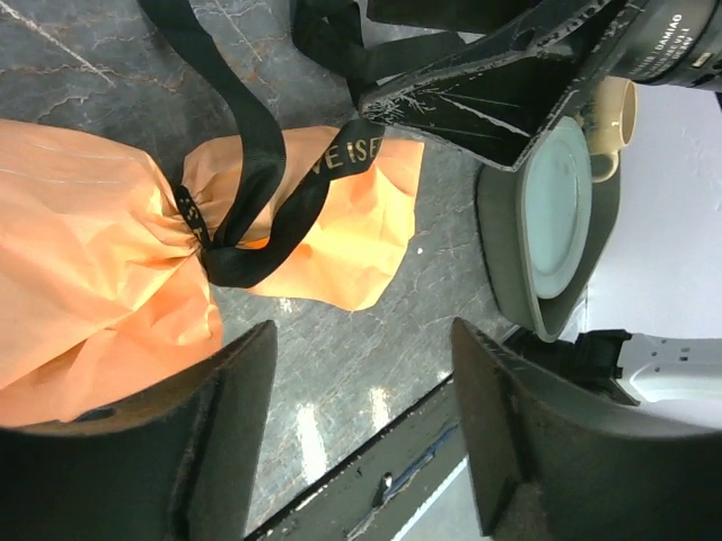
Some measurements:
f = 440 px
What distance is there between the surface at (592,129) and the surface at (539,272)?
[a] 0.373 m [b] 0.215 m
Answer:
b
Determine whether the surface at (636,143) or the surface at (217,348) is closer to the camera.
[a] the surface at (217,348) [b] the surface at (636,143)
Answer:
a
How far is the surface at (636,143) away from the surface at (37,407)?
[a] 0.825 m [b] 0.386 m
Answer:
a
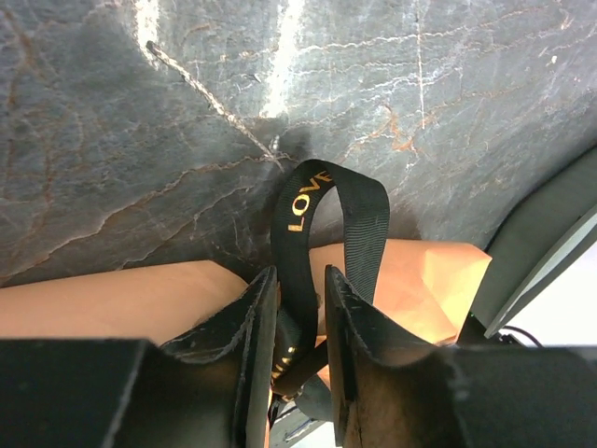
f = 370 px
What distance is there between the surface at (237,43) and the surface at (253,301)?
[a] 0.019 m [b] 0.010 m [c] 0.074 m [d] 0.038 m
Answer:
c
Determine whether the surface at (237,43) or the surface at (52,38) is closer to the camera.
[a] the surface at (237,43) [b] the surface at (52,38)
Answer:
b
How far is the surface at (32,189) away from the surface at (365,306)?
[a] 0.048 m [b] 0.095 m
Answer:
b
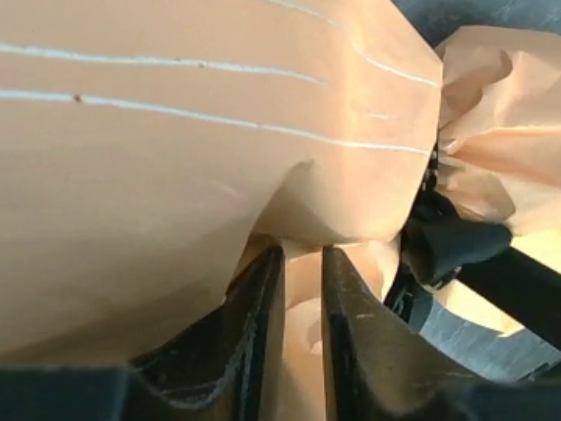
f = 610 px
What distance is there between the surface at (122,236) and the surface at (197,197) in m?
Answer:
0.015 m.
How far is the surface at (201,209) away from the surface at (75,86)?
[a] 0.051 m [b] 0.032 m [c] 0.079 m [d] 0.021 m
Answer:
b
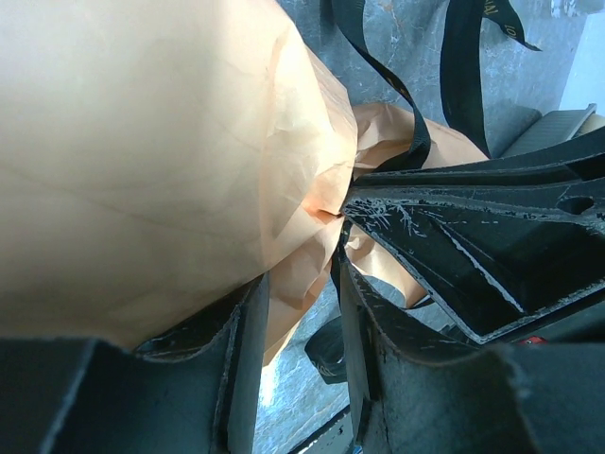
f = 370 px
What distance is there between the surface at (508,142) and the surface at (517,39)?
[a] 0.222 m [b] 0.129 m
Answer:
b
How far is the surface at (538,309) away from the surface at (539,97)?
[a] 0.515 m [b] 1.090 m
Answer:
a
